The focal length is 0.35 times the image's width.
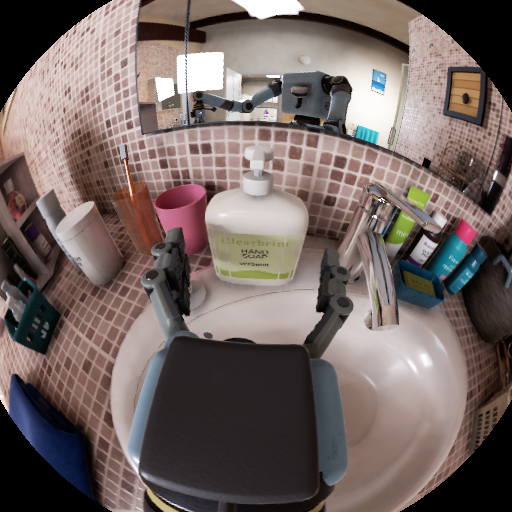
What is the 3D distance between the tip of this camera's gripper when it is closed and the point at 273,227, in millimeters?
28

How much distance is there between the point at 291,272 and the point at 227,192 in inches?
4.45

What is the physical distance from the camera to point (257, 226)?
0.496 ft

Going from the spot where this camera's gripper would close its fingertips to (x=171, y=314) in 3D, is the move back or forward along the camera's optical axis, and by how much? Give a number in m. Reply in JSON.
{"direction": "back", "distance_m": 0.079}

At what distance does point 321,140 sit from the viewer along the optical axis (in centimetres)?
19.3

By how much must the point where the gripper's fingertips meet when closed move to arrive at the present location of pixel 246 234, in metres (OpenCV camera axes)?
(-0.007, -0.017, 0.012)

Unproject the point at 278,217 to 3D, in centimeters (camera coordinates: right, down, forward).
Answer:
(1.9, -3.2, 14.6)

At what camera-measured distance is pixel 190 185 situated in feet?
0.837

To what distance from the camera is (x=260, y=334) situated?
0.788 ft

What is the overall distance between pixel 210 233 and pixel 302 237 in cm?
8.8

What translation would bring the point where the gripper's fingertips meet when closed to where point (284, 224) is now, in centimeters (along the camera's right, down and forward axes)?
(2.6, -2.5, 0.3)

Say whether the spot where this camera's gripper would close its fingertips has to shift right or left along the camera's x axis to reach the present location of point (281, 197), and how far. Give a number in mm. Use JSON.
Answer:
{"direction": "right", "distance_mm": 24}

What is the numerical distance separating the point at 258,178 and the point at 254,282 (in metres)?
0.122

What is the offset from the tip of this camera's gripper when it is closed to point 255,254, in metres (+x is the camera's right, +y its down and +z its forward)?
(0.001, 0.001, 0.030)

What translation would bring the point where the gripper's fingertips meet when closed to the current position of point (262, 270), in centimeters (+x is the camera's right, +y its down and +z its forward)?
(0.9, 1.8, 4.8)

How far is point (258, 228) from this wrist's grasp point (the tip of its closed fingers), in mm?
23

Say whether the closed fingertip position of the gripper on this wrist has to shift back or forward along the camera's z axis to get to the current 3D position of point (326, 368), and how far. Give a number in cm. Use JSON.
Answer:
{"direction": "back", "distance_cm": 9.9}

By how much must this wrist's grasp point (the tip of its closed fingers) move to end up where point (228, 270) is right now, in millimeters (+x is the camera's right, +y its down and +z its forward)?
(-30, 19, 53)

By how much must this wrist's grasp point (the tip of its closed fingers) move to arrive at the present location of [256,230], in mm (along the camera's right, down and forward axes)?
(2, -20, 8)

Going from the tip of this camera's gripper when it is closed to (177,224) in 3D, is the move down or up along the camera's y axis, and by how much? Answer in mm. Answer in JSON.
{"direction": "up", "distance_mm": 40}
